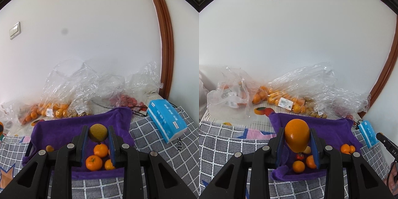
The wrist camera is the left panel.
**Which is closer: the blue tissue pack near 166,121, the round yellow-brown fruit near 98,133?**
the round yellow-brown fruit

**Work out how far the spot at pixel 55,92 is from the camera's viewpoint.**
39.5 centimeters

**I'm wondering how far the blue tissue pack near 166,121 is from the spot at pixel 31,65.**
61.4 centimeters

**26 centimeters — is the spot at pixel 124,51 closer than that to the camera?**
no

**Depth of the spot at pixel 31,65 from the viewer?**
36.8 centimeters

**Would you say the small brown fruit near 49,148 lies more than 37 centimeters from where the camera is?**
no

